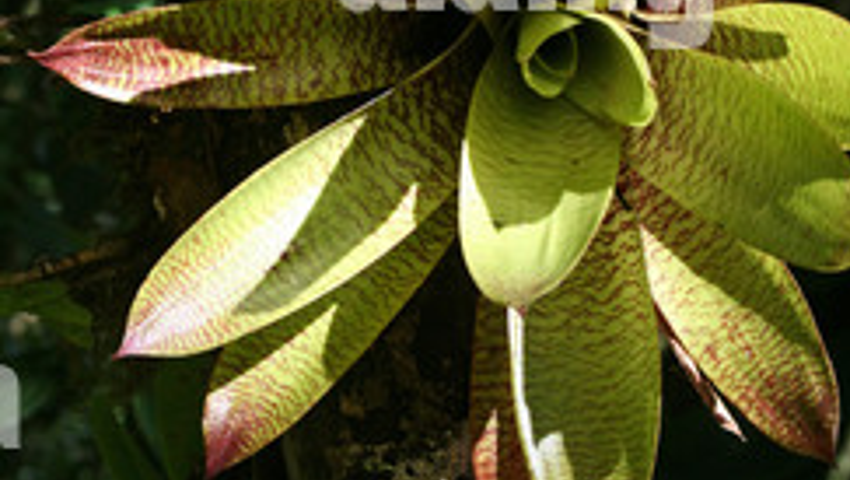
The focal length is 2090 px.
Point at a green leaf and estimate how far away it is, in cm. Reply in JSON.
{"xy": [239, 54], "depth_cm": 102.7}
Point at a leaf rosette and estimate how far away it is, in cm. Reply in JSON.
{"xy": [533, 103], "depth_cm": 105.6}
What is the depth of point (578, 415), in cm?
102.5
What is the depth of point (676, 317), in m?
1.05
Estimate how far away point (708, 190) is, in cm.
103.1
